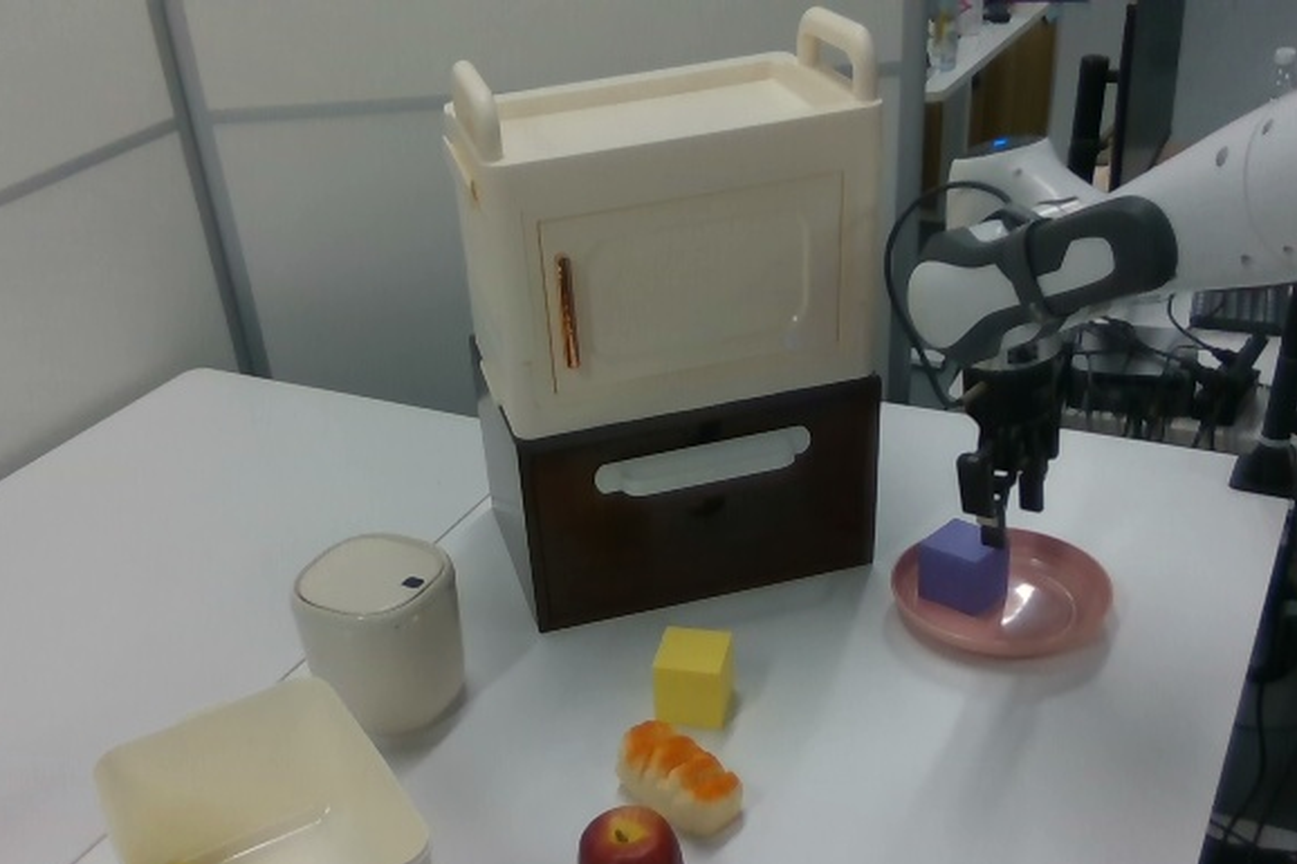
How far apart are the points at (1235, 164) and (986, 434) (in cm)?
41.2
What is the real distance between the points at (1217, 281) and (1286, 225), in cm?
7.4
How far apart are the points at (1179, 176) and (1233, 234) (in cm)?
5.1
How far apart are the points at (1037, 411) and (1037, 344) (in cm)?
6.5
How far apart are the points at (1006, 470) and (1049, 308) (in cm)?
30.3
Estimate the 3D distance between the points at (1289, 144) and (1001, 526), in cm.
50.9
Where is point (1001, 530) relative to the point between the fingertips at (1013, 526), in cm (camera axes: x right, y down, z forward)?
-2.2, 0.4, -3.9
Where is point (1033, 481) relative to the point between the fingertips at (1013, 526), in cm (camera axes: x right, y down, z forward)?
2.0, -4.1, 0.3
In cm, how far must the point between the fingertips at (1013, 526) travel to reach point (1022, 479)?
4.7
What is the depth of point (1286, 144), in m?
0.752
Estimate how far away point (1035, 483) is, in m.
1.260
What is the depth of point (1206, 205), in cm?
81.1
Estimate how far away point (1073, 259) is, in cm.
88.5
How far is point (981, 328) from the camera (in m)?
0.988
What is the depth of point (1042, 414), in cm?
116.8
